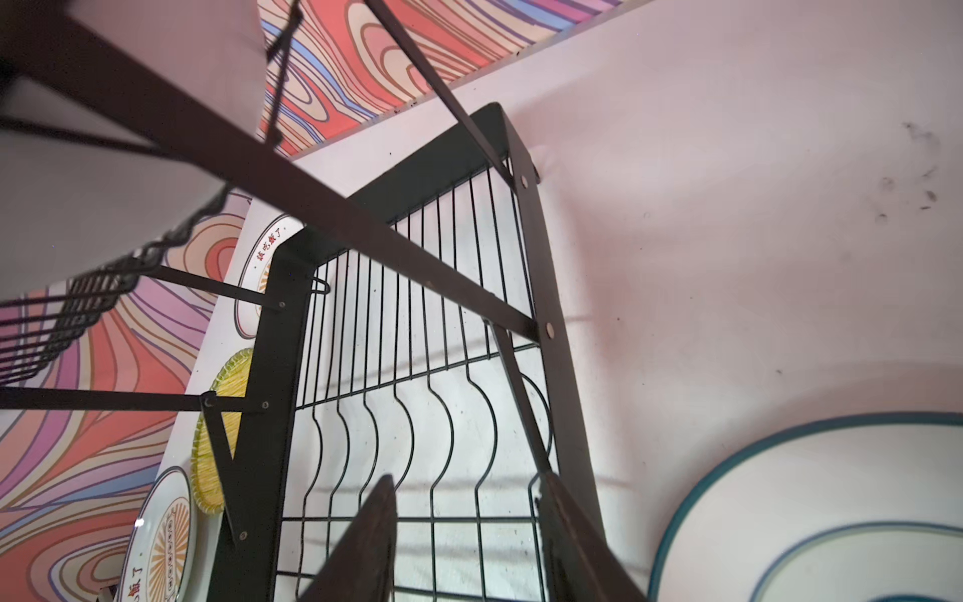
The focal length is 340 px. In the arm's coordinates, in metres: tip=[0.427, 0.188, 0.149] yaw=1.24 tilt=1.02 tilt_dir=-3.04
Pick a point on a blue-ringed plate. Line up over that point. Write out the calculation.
Blue-ringed plate: at (813, 510)
Where the gripper would land: (587, 476)
Error right in the image ~ 0.092 m
Error up in the image ~ -0.011 m
Image right, in the arm's axes = (cos(yaw), sin(yaw)) = (cos(1.24), sin(1.24)) = (0.325, 0.946)
Image up, in the arm's axes = (-sin(yaw), cos(yaw)) = (-0.946, 0.325)
Move = error right * image right + error up * image up = 0.092 * (0.325, 0.946) + (-0.011) * (-0.946, 0.325) = (0.040, 0.083) m
Goal = tip + move = (0.427, 0.188) + (0.040, 0.083) = (0.467, 0.271) m
Length of the move = sqrt(0.040**2 + 0.083**2) = 0.092 m
Lined up to begin with (within 0.02 m)? 0.092 >= 0.02, so no
